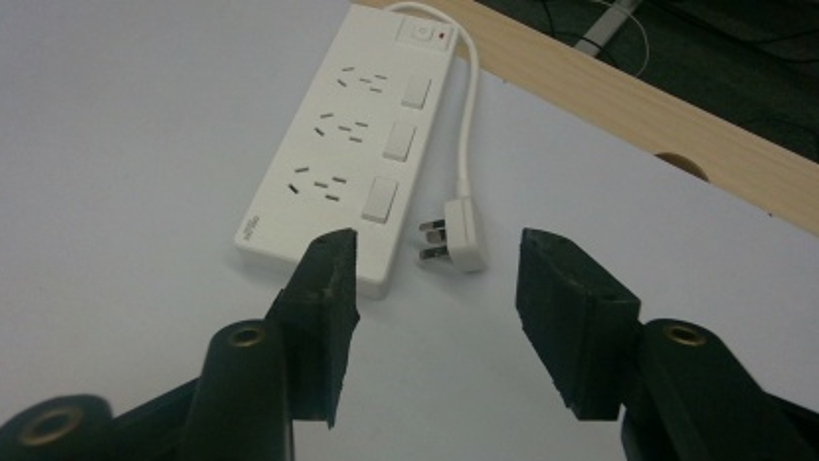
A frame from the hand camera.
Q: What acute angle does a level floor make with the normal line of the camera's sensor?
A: 61 degrees
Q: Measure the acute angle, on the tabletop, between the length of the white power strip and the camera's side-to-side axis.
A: 76 degrees
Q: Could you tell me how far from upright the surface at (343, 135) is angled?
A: 88 degrees
